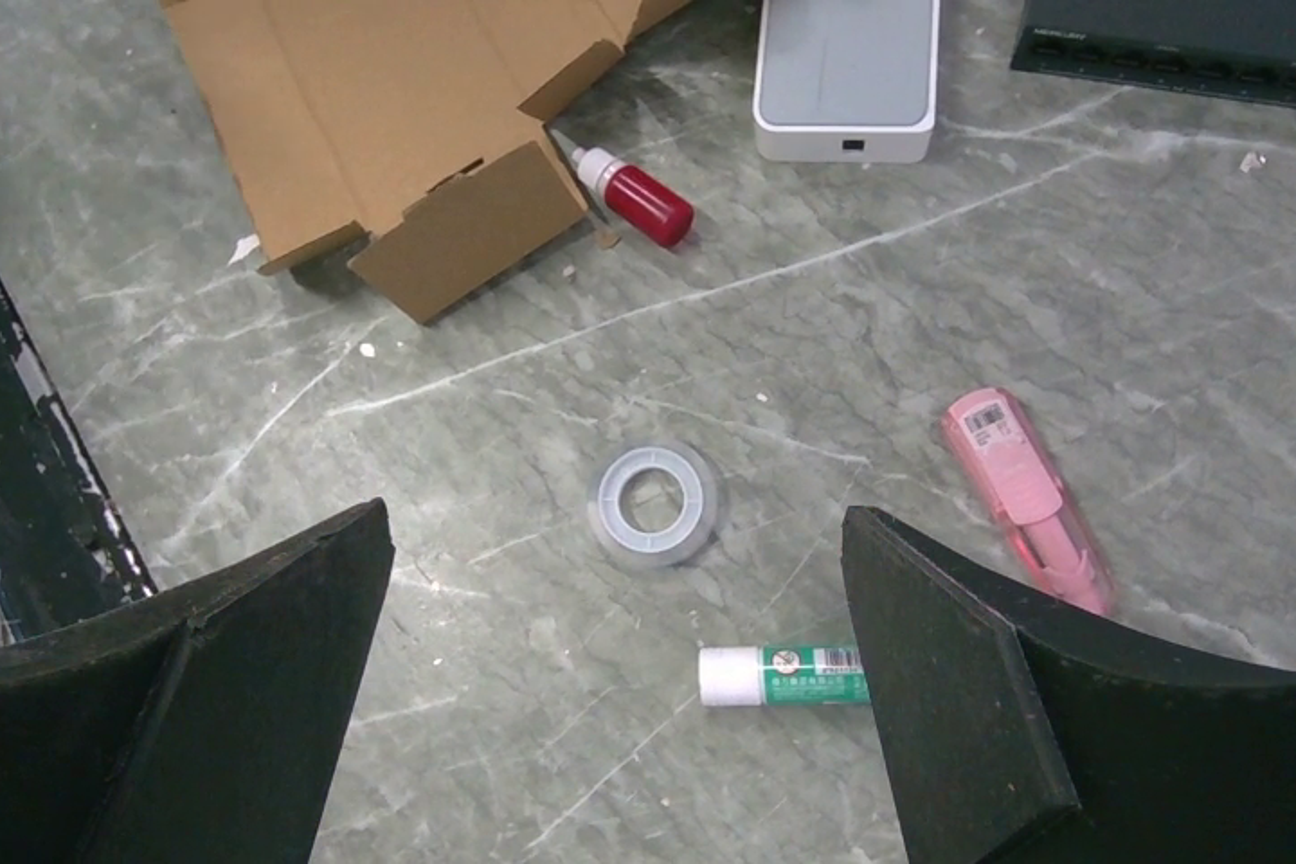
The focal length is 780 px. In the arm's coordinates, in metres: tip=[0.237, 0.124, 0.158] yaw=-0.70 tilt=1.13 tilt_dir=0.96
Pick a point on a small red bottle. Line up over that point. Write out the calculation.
Small red bottle: at (639, 198)
Where the gripper would land: (705, 578)
Gap right in the image ~ -0.021 m
Gap up in the image ~ 0.148 m
Image right, in the arm's axes = (cos(yaw), sin(yaw)) = (cos(-0.70), sin(-0.70)) = (0.765, -0.644)
Image up, in the arm's axes = (-sin(yaw), cos(yaw)) = (0.644, 0.765)
Move = gap right * image right + gap up * image up = -0.021 * (0.765, -0.644) + 0.148 * (0.644, 0.765) = (0.079, 0.127) m
New position = tip + move = (0.237, 0.124) + (0.079, 0.127) = (0.316, 0.251) m
Distance to move = sqrt(0.079**2 + 0.127**2) = 0.150 m
Already lined up (within 0.02 m)? 0.150 >= 0.02, so no
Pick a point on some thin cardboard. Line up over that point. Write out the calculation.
Thin cardboard: at (386, 99)
Where the gripper would land: (705, 578)
Gap right in the image ~ -0.148 m
Gap up in the image ~ 0.224 m
Image right, in the arm's axes = (cos(yaw), sin(yaw)) = (cos(-0.70), sin(-0.70)) = (0.765, -0.644)
Image up, in the arm's axes = (-sin(yaw), cos(yaw)) = (0.644, 0.765)
Move = gap right * image right + gap up * image up = -0.148 * (0.765, -0.644) + 0.224 * (0.644, 0.765) = (0.031, 0.267) m
New position = tip + move = (0.237, 0.124) + (0.031, 0.267) = (0.268, 0.391) m
Distance to move = sqrt(0.031**2 + 0.267**2) = 0.269 m
Already lined up (within 0.02 m)? 0.269 >= 0.02, so no
